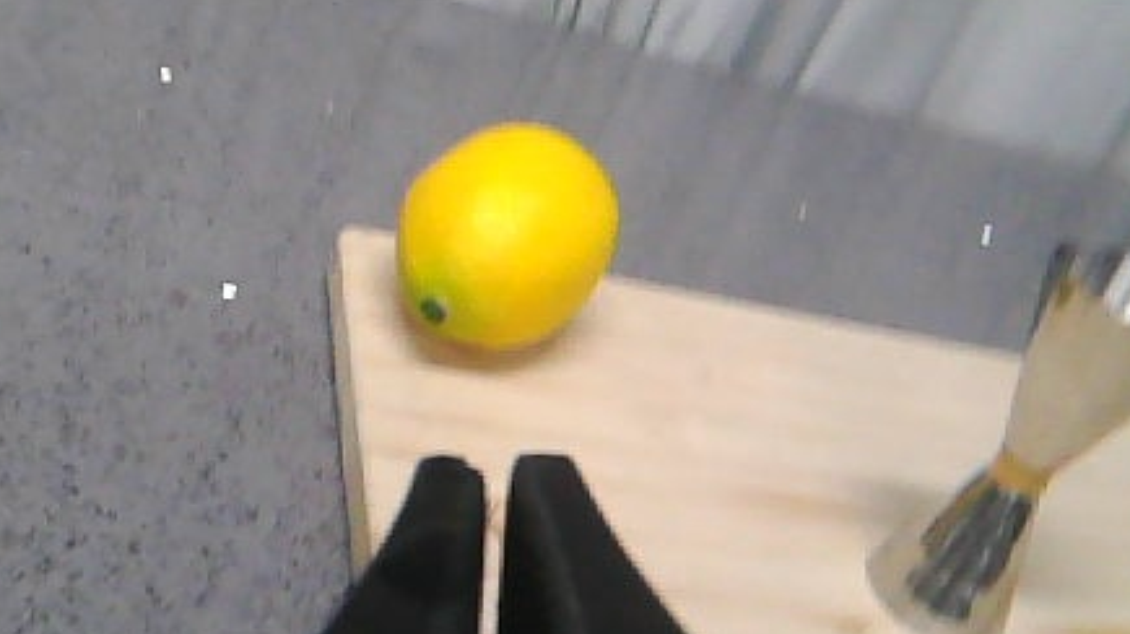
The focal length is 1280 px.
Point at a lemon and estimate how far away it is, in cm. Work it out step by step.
Location: (507, 232)
Edge pixels: (507, 123), (507, 346)
Apparent span = 346 − 123 = 223 px
Real span ≈ 7.2 cm
Depth = focal length × real span ÷ apparent span = 1280 × 7.2 ÷ 223 = 41.3 cm
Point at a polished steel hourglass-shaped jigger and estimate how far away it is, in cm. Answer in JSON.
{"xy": [1126, 326], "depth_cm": 30.7}
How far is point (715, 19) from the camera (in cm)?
79.3
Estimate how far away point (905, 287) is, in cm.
61.7
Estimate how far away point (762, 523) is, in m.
0.384
